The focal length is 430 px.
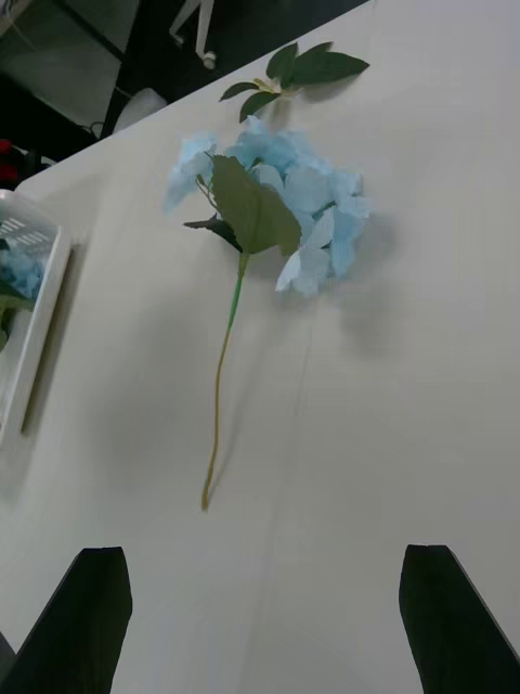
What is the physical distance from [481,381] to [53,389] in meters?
0.54

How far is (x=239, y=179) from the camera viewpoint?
10.27 inches

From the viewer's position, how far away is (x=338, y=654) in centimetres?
26.2

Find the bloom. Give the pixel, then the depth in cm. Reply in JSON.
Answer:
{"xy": [294, 190], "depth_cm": 27.6}

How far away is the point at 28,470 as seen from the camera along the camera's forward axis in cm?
58.1

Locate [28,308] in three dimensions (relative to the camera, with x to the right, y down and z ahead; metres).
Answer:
(-0.357, -0.063, 0.669)

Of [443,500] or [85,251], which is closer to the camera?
[443,500]

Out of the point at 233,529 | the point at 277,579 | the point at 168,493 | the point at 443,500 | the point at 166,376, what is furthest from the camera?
the point at 166,376

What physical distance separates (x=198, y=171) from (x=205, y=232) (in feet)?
0.48

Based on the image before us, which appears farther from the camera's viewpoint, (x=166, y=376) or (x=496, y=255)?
(x=166, y=376)

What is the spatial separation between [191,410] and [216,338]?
7.1 cm

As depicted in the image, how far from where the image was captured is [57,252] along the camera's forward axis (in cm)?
61.0

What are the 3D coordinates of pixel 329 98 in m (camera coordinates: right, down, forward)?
(0.069, -0.228, 0.384)

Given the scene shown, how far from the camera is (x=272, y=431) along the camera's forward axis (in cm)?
33.5

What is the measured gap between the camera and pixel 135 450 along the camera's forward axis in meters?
0.44

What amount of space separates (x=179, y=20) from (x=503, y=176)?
2443 millimetres

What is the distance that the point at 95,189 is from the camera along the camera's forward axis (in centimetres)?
66.5

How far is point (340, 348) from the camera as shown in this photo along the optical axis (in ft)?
1.03
